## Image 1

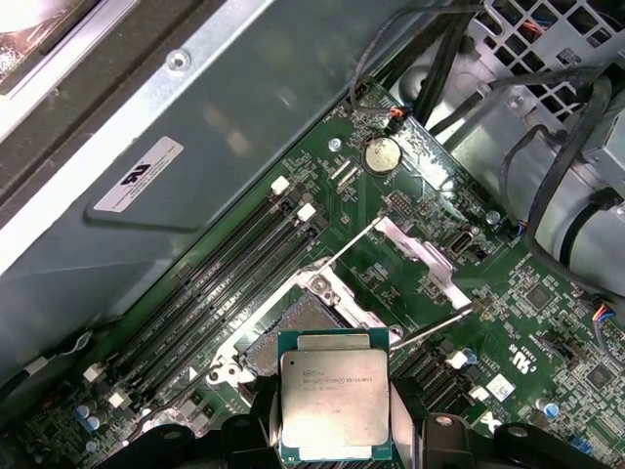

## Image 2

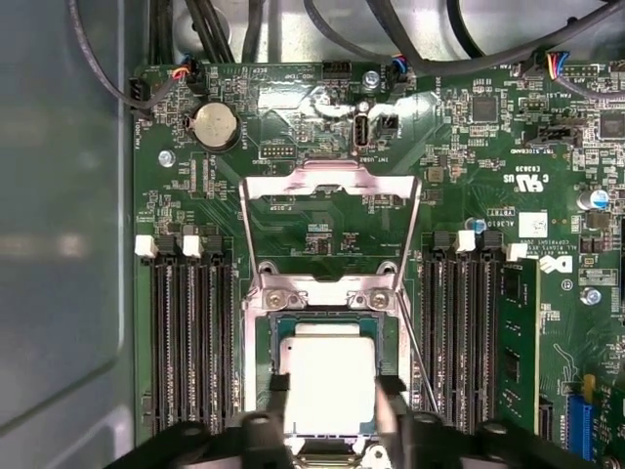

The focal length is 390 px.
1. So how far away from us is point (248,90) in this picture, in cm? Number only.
17.7
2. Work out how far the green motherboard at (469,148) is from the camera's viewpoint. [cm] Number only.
17.6
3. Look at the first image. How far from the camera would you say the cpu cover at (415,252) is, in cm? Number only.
22.3
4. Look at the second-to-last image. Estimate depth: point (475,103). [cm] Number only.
23.8
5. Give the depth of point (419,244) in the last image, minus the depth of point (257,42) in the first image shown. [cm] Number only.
6.9
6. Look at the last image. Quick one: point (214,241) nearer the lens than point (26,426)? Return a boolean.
false
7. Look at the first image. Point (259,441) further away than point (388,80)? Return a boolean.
false
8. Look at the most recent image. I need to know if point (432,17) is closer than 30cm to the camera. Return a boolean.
true
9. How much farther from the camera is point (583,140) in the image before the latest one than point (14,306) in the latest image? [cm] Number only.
3.9
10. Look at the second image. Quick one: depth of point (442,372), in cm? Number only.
17.5
